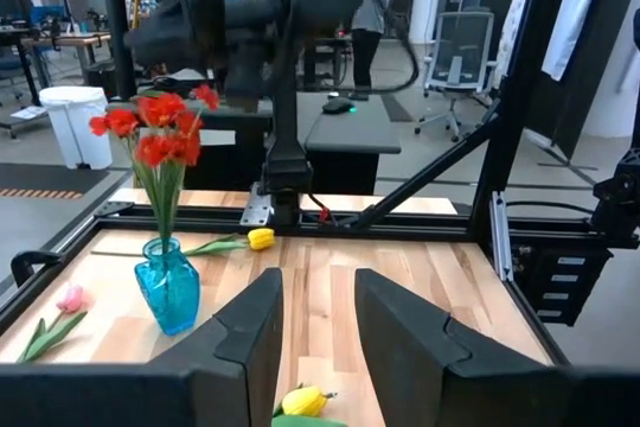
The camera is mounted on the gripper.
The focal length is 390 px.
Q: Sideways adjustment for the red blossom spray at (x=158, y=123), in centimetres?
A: 16.0 cm to the left or so.
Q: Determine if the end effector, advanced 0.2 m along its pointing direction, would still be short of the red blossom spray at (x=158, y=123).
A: yes
